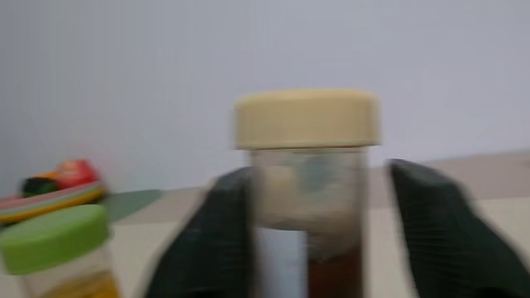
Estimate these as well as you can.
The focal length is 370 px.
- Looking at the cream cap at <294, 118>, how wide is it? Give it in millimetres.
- 13mm or so.
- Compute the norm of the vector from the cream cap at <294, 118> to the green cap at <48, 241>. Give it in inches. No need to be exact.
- About 4in.
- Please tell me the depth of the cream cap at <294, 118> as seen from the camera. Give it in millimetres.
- Estimated at 82mm.
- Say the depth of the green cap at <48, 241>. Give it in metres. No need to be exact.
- Looks like 0.12m.
